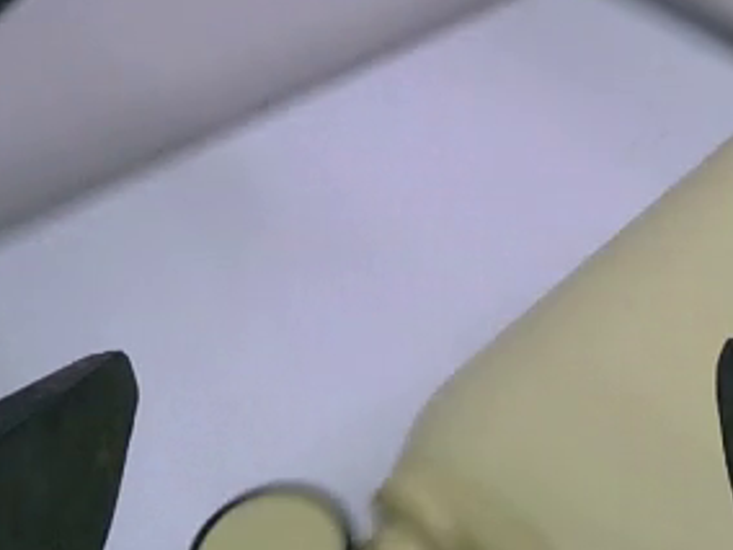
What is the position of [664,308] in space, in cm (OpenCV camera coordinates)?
(10.4, 1.1, 34.4)

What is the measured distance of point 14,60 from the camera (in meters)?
0.73

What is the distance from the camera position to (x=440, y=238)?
0.69 meters

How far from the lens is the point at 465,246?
0.68 m

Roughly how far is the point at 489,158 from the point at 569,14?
0.658 feet

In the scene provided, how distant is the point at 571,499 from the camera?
0.30m

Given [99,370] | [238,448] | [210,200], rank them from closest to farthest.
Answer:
[99,370] < [238,448] < [210,200]

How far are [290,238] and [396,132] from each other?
128mm

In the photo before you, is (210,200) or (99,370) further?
(210,200)

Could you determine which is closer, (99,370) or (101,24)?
(99,370)

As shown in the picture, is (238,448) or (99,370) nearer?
(99,370)

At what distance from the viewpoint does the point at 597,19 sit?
0.85 metres

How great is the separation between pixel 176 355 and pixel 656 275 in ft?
1.19

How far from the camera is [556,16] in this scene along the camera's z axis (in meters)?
0.85

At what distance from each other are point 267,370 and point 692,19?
1.657 ft

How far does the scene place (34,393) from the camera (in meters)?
0.13

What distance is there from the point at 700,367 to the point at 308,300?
37.1 centimetres

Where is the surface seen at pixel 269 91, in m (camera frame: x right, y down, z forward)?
(-0.079, -0.155, 0.855)

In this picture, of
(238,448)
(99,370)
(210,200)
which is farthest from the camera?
(210,200)

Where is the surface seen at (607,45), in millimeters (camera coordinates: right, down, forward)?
(202, -193, 822)

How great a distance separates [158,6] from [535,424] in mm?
546

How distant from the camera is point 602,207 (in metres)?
0.70

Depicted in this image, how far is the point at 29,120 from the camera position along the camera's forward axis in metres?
0.77
